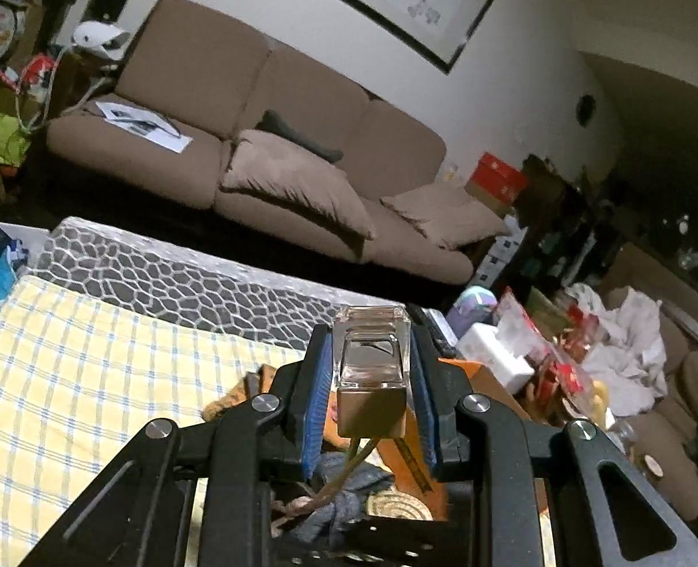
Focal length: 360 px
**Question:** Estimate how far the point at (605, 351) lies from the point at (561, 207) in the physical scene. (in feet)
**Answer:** roughly 5.0 ft

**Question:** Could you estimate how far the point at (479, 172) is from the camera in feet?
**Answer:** Roughly 7.5 ft.

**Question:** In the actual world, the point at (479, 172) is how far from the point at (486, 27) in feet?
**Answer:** They're about 3.3 ft apart.

